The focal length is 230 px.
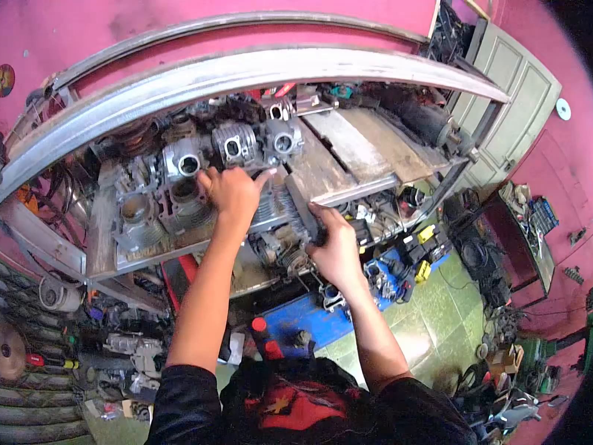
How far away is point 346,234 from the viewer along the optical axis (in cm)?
36.4

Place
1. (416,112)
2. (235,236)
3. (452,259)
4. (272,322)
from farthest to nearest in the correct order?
(452,259), (272,322), (416,112), (235,236)

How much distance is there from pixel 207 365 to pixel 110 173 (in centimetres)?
65.2

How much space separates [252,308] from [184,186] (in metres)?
1.061

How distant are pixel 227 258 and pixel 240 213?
0.081 metres

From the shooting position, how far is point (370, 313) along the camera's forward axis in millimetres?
337

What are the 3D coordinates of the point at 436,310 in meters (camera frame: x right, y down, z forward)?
(1.178, 0.708, 1.521)

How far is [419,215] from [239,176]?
1.234m

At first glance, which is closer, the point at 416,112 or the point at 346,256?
the point at 346,256

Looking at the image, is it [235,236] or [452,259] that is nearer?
[235,236]

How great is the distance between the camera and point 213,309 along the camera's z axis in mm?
334

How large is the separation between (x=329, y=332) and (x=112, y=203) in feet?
3.368

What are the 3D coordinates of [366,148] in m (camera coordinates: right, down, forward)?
(0.243, -0.250, 0.727)

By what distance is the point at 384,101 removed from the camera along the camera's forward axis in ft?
2.757

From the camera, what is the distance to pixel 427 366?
124.1cm

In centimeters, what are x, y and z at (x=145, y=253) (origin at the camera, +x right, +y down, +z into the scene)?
(-35.8, 7.5, 45.9)

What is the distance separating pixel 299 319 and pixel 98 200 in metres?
0.934

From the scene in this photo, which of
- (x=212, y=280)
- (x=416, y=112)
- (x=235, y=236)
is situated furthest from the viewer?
(x=416, y=112)

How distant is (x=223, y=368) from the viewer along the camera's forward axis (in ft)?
3.596

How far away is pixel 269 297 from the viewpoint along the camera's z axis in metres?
1.369

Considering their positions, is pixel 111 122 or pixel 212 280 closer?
pixel 111 122

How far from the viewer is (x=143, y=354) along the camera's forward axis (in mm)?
854

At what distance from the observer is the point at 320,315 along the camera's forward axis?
3.342 feet
